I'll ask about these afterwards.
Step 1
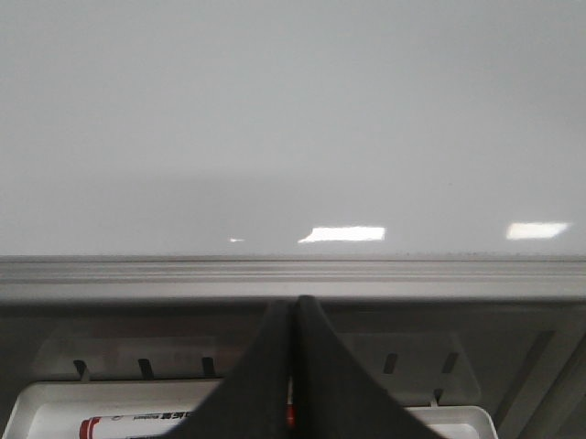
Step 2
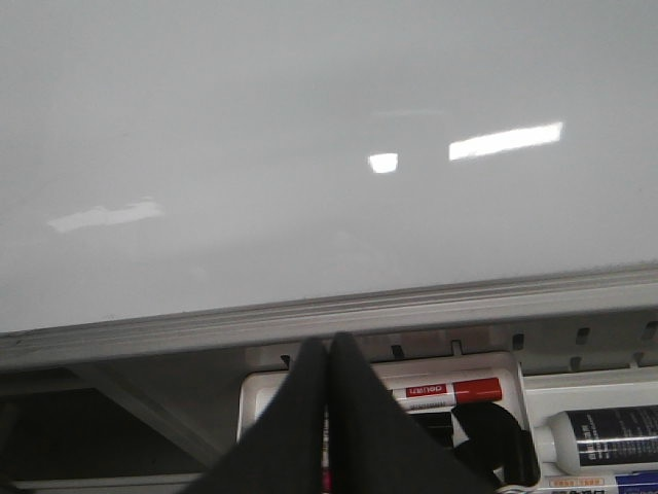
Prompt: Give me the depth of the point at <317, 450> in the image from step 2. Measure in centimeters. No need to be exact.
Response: 7

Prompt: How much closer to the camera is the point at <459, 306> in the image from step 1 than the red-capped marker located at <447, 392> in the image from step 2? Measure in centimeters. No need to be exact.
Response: 16

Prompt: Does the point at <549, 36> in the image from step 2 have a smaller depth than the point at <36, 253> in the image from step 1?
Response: no

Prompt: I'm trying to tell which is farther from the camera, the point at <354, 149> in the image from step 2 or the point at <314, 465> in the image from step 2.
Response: point at <354, 149> in the image from step 2

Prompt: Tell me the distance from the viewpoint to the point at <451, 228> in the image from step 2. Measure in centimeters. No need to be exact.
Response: 24

